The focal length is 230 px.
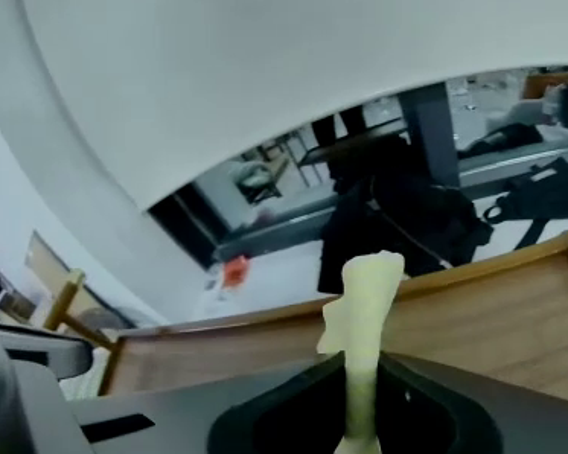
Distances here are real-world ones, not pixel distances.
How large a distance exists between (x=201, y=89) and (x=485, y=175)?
2.476 feet

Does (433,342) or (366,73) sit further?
(366,73)

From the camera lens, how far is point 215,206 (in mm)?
1086

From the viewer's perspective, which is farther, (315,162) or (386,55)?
(315,162)

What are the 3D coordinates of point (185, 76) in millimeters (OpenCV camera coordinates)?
(-227, -314, 464)

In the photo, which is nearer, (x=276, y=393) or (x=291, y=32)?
(x=276, y=393)

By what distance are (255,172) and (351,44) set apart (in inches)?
47.08

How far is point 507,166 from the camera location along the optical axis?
0.456 meters

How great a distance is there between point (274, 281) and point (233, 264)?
24.6cm

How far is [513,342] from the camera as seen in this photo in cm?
8.6

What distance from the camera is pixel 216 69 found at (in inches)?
17.21

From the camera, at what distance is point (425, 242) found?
0.440 meters

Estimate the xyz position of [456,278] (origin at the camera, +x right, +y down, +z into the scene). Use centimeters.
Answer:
(12.0, 3.7, 13.1)

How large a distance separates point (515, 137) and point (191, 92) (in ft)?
3.259

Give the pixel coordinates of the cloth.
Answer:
(363, 303)

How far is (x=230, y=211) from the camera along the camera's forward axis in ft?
3.835

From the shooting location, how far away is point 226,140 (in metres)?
0.529

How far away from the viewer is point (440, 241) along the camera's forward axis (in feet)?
1.401
